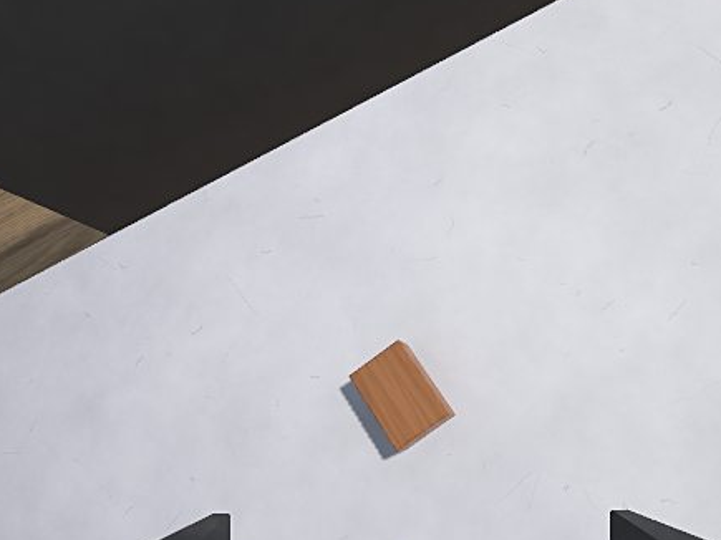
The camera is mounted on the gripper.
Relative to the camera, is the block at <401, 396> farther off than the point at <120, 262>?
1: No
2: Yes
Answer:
1
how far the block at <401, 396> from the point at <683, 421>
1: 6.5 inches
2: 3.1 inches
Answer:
1
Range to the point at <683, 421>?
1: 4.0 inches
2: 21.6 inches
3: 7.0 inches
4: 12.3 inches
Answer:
4
